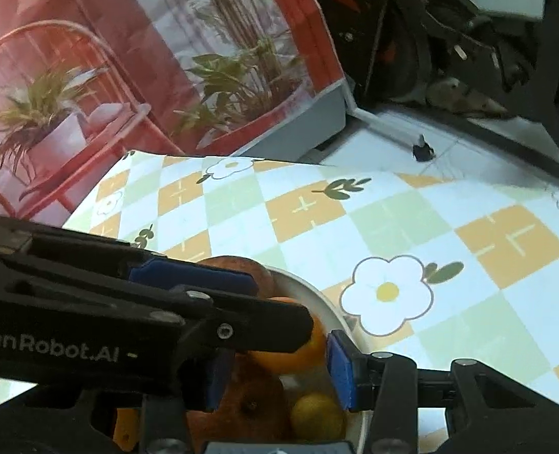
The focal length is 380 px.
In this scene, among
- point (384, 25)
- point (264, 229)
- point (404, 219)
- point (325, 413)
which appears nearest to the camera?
point (325, 413)

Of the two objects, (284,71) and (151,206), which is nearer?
(151,206)

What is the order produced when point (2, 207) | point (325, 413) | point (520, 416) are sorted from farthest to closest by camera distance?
point (2, 207) → point (325, 413) → point (520, 416)

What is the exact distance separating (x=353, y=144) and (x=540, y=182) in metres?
0.560

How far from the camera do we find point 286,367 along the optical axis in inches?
6.68

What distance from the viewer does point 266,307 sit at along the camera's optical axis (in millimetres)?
130

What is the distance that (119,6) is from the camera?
663 mm

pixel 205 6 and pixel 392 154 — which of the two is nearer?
pixel 205 6

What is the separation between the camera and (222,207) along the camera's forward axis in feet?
1.114

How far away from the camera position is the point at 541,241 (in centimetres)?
18.9

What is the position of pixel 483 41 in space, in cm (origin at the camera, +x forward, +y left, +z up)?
(49.5, -32.3, 29.9)

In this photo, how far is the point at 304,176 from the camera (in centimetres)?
32.8

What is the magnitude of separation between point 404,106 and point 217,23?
59.3 cm

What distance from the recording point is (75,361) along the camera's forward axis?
2.76 inches

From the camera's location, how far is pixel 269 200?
0.320 meters

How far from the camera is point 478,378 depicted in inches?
3.02

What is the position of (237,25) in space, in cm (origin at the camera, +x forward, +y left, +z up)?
(80.6, 9.7, 47.4)

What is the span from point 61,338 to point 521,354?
193mm

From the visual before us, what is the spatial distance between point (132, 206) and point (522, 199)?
385 millimetres

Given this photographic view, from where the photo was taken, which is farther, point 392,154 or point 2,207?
point 392,154

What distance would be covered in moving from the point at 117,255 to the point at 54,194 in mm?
776

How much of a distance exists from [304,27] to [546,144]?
0.677 metres

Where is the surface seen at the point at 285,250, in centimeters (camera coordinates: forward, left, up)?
(27.3, -0.5, -1.6)
